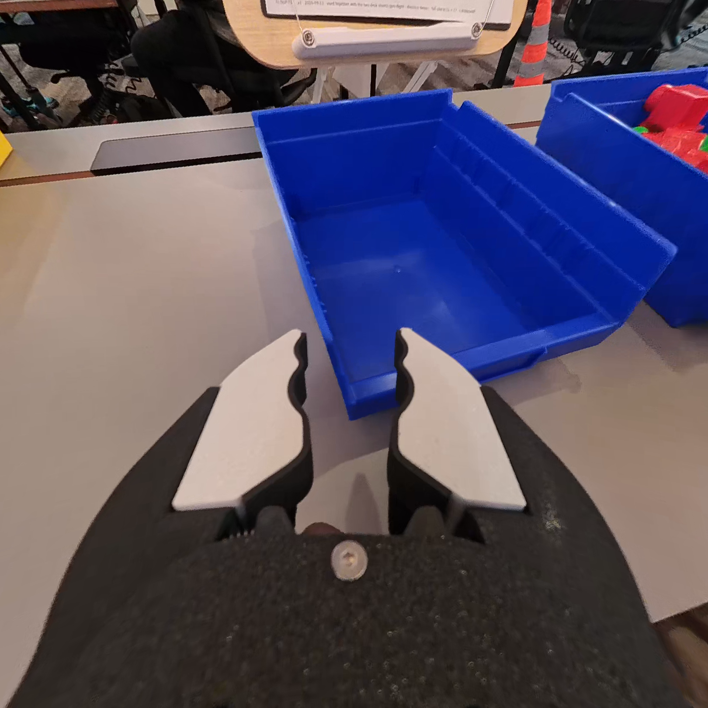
(1) Give the depth of the surface at 274,84 relative to the camera. In cm, please.
Solution: In this image, the depth of the surface at 274,84 is roughly 126.6 cm.
(2) nearer the camera? the surface at 18,361 or the surface at 387,377
Solution: In the comparison between the surface at 18,361 and the surface at 387,377, the closer to the camera is the surface at 387,377.
(3) Estimate the distance between the camera and the surface at 257,248. In cm, please.
Solution: The camera is separated from the surface at 257,248 by 33.1 cm.
(4) Please tell me the depth of the surface at 557,58 as seen from the camera. In cm, please.
Solution: The surface at 557,58 lies at roughly 295.9 cm from the camera.
(5) I want the one farther from the camera, the surface at 36,558 or the surface at 653,409.
Solution: Of the pair the surface at 36,558 and the surface at 653,409, the one farther out is the surface at 653,409.
(6) Calculate the distance from the surface at 557,58 to the surface at 387,377. In cm, please.
Solution: The real-world distance between the surface at 557,58 and the surface at 387,377 is approximately 453.0 cm.
